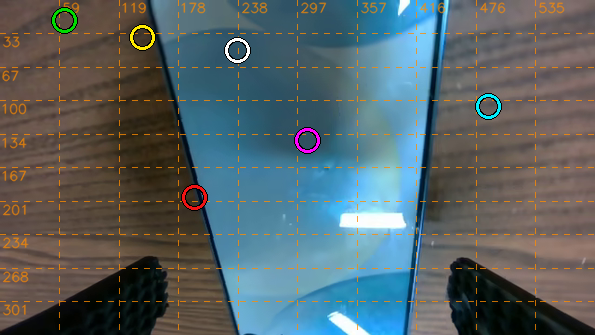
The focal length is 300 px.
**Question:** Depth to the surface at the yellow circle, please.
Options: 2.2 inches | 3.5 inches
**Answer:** 3.5 inches

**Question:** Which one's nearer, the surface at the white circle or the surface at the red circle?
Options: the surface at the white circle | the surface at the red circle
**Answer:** the surface at the white circle

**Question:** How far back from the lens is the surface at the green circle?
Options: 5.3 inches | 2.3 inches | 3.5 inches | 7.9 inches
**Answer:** 3.5 inches

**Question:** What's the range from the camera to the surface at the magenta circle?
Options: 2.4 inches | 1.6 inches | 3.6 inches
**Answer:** 3.6 inches

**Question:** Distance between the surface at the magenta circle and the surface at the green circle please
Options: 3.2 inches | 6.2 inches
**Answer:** 3.2 inches

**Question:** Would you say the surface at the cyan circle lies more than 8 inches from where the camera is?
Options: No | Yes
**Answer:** No

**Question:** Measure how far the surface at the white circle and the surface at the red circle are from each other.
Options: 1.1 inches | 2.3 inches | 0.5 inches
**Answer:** 2.3 inches

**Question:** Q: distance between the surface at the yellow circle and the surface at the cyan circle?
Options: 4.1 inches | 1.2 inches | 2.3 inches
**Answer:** 4.1 inches

